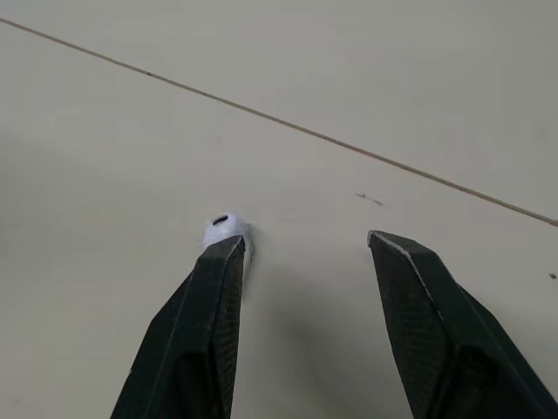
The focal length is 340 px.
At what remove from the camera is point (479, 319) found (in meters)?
0.062

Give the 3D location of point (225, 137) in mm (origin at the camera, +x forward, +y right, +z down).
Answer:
(162, -26, -36)

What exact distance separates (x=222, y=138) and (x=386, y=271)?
0.349 feet

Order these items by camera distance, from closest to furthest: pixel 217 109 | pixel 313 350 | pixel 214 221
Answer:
pixel 313 350, pixel 214 221, pixel 217 109

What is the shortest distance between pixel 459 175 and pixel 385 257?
0.083m

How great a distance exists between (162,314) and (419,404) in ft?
0.181

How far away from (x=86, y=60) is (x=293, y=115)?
0.130 m

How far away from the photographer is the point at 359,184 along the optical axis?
144mm

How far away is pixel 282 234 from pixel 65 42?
0.192 m

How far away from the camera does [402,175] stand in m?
0.147

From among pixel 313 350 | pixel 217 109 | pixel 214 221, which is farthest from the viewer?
pixel 217 109

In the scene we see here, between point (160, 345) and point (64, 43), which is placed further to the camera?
point (64, 43)

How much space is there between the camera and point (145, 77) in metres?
0.187

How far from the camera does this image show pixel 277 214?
0.134m

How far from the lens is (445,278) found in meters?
0.069

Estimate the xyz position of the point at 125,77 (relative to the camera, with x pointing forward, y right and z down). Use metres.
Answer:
(0.188, -0.087, -0.076)

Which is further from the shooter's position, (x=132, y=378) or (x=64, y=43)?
(x=64, y=43)

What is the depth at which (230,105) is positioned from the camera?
0.176 meters

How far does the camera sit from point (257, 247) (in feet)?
0.409

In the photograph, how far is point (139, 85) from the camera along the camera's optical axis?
184mm

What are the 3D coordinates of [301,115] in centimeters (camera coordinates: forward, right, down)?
(16.8, 1.0, -4.8)

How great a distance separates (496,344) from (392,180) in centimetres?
9.3

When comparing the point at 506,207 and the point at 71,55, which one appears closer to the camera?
the point at 506,207
